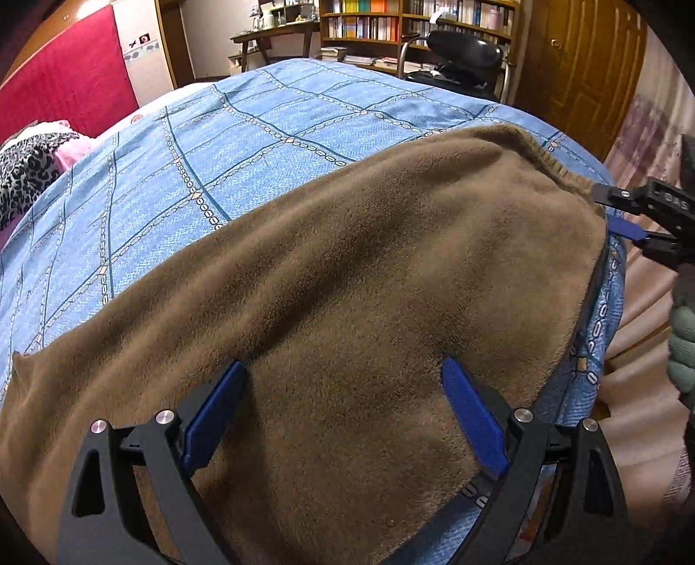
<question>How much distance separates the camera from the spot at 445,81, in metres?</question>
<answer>0.927 m.</answer>
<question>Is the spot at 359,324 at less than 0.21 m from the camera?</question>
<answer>Yes.</answer>
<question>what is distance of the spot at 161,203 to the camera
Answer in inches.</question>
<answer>9.1 in.</answer>
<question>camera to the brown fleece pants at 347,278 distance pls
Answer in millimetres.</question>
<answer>It's roughly 128 mm from the lens.</answer>
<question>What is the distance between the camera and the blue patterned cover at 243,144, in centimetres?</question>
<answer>The blue patterned cover at 243,144 sits about 28.3 cm away.</answer>
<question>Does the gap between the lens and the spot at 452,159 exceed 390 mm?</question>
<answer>No.</answer>
